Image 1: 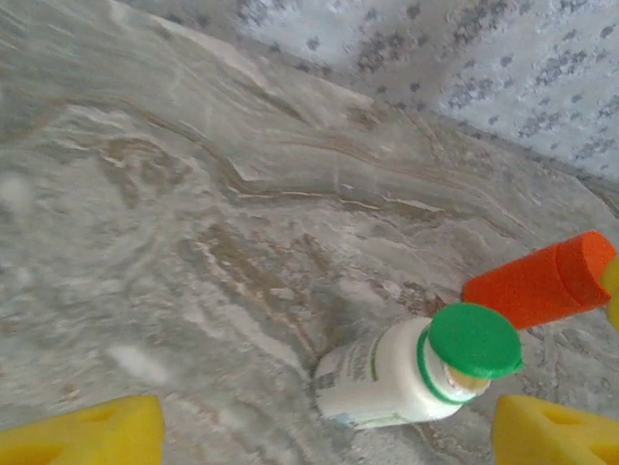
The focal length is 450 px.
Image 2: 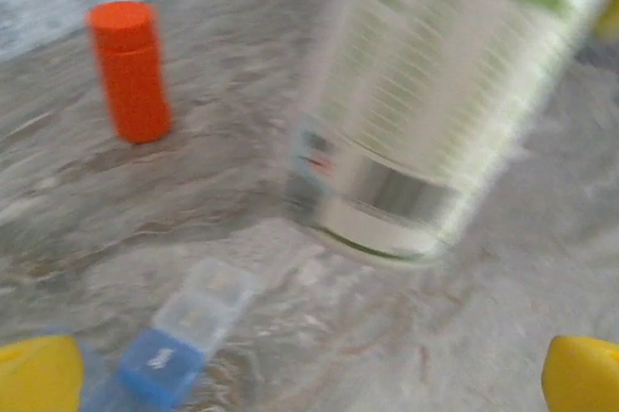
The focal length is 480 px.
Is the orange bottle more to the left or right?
left
